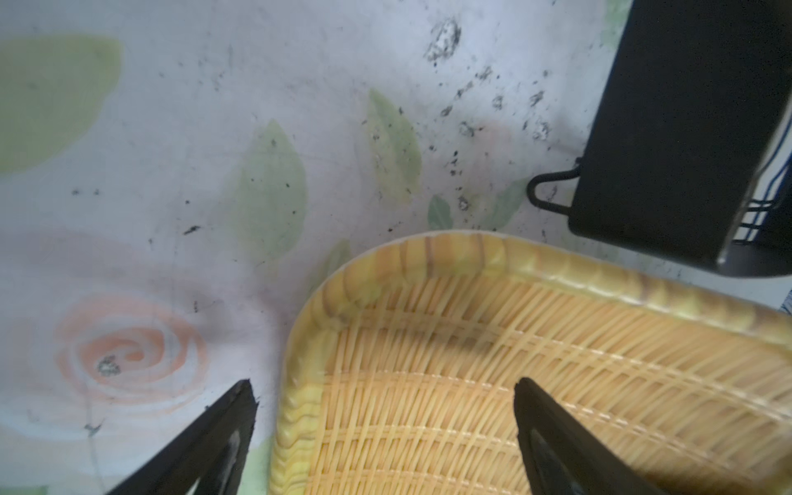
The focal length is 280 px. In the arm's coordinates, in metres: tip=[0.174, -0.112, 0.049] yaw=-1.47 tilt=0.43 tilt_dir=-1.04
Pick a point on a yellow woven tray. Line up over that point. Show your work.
Yellow woven tray: pixel (705, 411)
Going straight down, the gripper lands at: (362, 355)
Offset right in the picture ≈ 0.141 m
Offset up in the picture ≈ -0.028 m
Picture right, in the arm's axes = (cos(yaw), sin(yaw)) = (cos(-1.47), sin(-1.47)) = (0.101, -0.995)
Picture up, in the arm's axes = (-sin(yaw), cos(yaw)) = (0.995, 0.101)
Move = offset right × picture right + offset up × picture up = 0.141 × (0.101, -0.995) + (-0.028) × (0.995, 0.101) = (-0.014, -0.143) m
Target = tip + move = (0.174, -0.112) + (-0.014, -0.143) = (0.160, -0.255) m
Distance to move = √((-0.014)² + (-0.143)²) = 0.144 m
Lined up already (within 0.02 m)? 0.144 ≥ 0.02, so no
